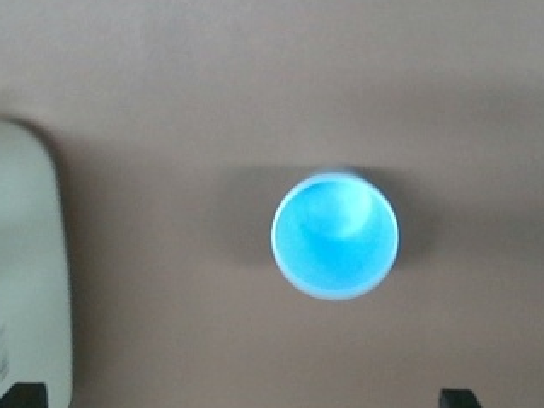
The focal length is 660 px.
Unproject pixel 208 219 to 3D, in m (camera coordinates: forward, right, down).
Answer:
(0.495, -0.047, 0.011)

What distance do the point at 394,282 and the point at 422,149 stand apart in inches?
4.02

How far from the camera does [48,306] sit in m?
0.464

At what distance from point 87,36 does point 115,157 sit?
0.089 m

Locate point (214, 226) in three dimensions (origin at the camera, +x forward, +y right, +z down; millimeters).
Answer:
(496, -43, 16)

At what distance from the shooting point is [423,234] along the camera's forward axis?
484mm

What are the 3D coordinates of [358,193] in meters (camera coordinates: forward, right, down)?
(0.470, 0.062, -0.008)

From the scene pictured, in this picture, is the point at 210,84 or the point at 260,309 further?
the point at 260,309

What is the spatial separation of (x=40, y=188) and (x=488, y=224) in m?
0.317

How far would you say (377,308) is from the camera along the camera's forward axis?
1.643 ft

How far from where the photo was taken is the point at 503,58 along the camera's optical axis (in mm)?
447

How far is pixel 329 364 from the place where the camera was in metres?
0.515

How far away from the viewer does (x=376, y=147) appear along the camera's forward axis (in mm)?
471

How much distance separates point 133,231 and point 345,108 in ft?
0.599

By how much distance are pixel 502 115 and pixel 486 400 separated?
0.220m

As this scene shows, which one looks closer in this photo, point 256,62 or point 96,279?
point 256,62

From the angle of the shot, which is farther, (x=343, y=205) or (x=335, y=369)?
(x=335, y=369)

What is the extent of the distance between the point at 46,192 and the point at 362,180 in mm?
221

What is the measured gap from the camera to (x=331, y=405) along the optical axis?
52.4 centimetres

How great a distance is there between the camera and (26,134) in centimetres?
46.5

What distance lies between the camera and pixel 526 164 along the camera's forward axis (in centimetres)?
46.4
